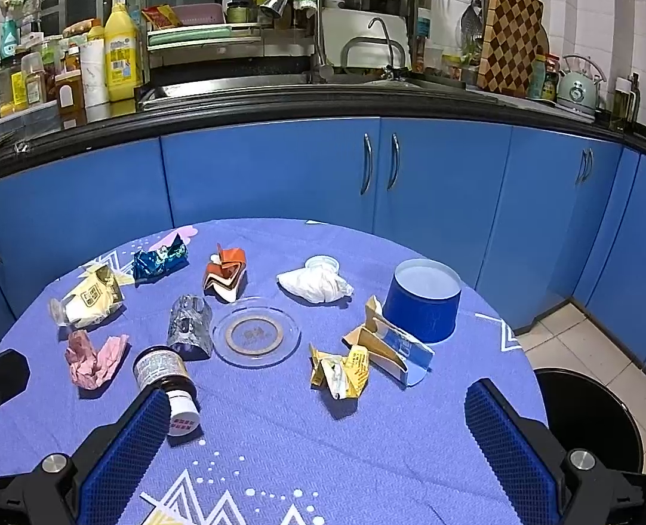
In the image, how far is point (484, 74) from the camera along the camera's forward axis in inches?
41.57

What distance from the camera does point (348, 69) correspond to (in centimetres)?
97.8

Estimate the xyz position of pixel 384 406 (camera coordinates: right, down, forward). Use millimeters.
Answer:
(51, 117, 282)

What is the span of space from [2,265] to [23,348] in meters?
0.301

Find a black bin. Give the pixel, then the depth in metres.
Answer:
[592,430], 0.364 metres

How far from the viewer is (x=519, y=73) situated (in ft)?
3.676

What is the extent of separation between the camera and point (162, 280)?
41.8cm

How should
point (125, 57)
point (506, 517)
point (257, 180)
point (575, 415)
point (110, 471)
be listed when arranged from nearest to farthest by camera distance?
point (110, 471) → point (506, 517) → point (575, 415) → point (257, 180) → point (125, 57)

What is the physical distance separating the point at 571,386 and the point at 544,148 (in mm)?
656

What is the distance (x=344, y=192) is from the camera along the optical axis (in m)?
0.659

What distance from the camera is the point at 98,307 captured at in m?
0.340

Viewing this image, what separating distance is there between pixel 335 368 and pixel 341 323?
4.23 inches

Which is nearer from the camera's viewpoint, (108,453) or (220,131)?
(108,453)

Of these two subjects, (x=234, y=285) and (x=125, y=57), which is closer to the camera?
(x=234, y=285)

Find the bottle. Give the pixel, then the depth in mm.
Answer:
(168,380), 242 mm

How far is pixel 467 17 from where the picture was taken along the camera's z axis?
1.065m

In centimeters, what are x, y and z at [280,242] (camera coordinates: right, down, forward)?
(-5.9, -2.8, 50.3)

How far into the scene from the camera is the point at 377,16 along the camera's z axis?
3.058ft

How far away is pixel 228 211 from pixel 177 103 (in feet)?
0.661
